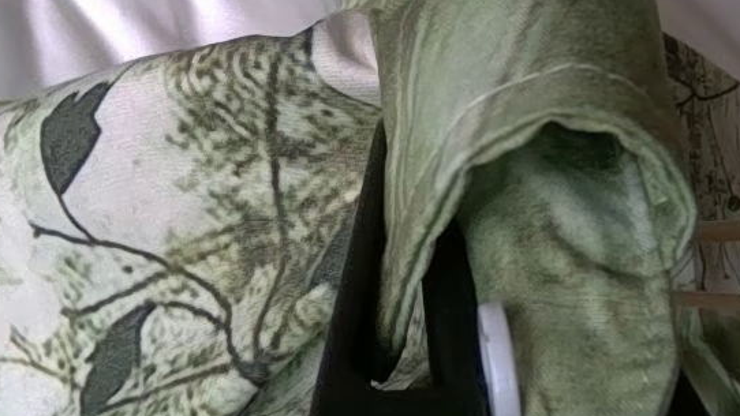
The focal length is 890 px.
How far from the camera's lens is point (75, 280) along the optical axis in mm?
195

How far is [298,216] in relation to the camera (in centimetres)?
17.9

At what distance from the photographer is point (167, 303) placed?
0.605 feet

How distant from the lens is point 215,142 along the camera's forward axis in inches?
7.35

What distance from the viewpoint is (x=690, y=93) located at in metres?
0.388

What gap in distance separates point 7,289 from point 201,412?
0.057 m

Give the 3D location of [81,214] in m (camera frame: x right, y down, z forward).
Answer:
(-0.063, 0.001, 0.195)

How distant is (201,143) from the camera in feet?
0.616

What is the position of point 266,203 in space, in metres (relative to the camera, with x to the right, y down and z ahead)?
(-0.021, -0.001, 0.181)

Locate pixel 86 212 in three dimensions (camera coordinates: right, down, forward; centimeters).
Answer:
(-6.1, 0.1, 19.4)

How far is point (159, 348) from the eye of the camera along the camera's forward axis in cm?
18.4

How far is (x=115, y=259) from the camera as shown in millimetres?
190

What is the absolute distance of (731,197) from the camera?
38.2 cm
